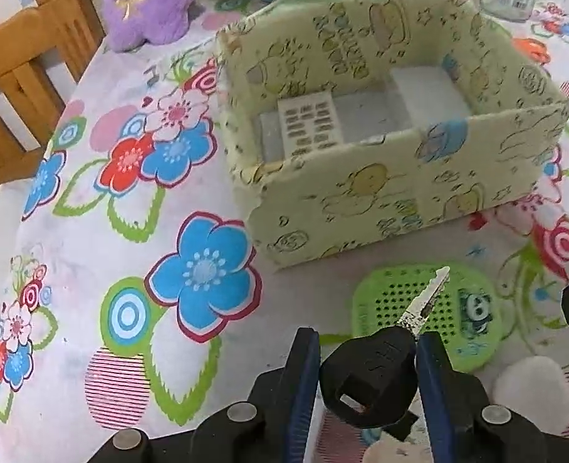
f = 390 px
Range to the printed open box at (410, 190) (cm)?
19.9
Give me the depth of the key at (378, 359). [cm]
10.9
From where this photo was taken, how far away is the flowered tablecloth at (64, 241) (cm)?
30.2
